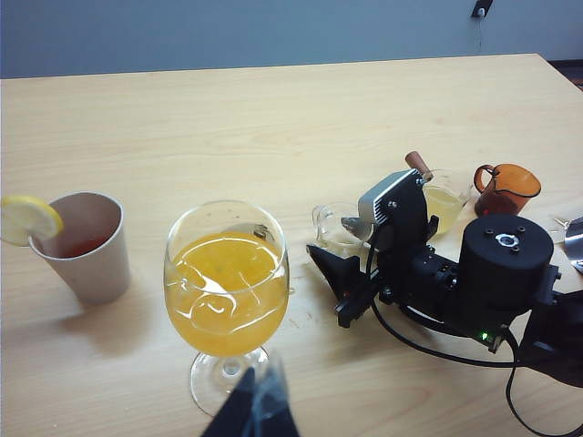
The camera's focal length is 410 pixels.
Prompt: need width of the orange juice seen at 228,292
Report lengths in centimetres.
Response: 7.1

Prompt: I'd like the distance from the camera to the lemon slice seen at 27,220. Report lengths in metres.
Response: 0.338

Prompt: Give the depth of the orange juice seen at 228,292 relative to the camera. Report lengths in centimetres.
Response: 22.9

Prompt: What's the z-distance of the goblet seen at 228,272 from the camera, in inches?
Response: 9.9

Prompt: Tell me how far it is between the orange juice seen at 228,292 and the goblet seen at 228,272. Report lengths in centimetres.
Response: 2.4

